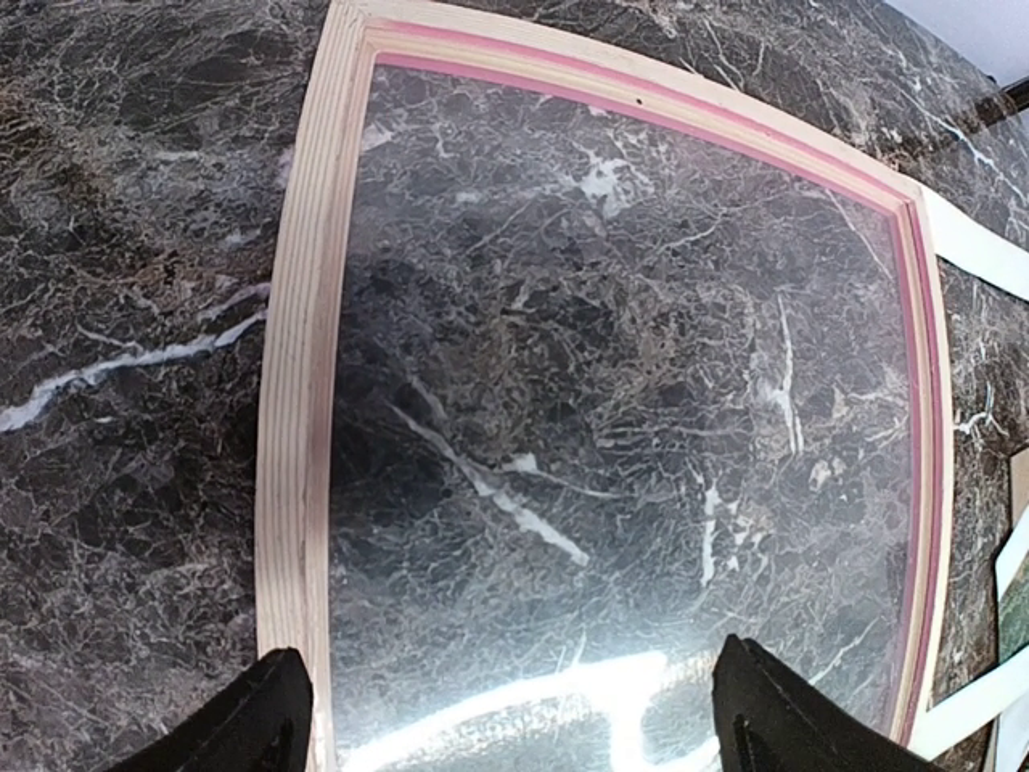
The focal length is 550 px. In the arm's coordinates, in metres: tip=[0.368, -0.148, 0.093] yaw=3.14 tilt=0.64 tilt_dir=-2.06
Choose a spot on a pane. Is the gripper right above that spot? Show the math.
Pane: pixel (623, 435)
Spot straight below the gripper: (431, 592)
Offset right in the picture ≈ 0.069 m
Offset up in the picture ≈ 0.050 m
Picture right, in the arm's axes = (cos(yaw), sin(yaw)) = (cos(3.14), sin(3.14)) = (-1.000, 0.002)
Picture up, in the arm's axes = (-sin(yaw), cos(yaw)) = (-0.002, -1.000)
Move = offset right × picture right + offset up × picture up = 0.069 × (-1.000, 0.002) + 0.050 × (-0.002, -1.000) = (-0.069, -0.050) m
New position = tip + move = (0.368, -0.148) + (-0.069, -0.050) = (0.299, -0.198) m
Distance to move = √((-0.069)² + (-0.050)²) = 0.085 m
Lined up (within 0.02 m)? 0.085 ≥ 0.02, so no
